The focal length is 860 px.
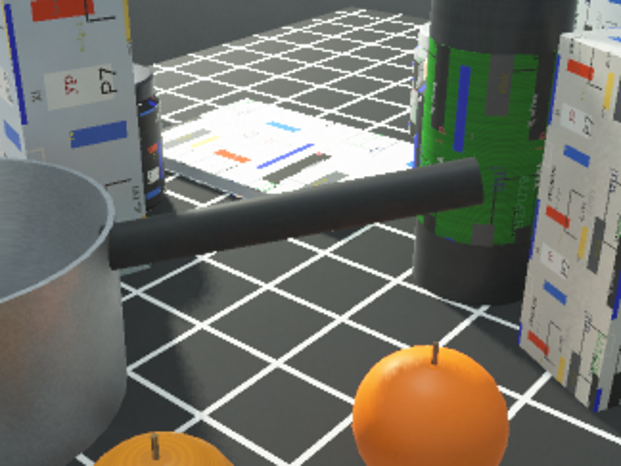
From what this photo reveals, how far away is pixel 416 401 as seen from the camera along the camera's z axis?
0.341 m

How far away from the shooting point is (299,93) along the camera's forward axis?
34.16 inches

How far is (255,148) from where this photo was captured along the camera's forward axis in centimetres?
69.6

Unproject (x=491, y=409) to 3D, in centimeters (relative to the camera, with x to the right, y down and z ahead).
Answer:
(7.2, 7.0, 34.7)

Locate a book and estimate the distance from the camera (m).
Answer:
[275,150], 0.693 m

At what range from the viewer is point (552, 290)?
0.435 metres

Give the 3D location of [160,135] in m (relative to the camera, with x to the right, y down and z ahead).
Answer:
(-0.108, -0.070, 0.606)

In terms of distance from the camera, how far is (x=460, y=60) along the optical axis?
1.479ft

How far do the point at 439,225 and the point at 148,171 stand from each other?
0.716ft

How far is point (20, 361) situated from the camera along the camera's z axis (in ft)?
1.126

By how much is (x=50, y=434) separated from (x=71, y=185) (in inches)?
5.39

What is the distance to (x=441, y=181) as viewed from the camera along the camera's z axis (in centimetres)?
37.6

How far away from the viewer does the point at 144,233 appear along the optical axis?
0.382 m
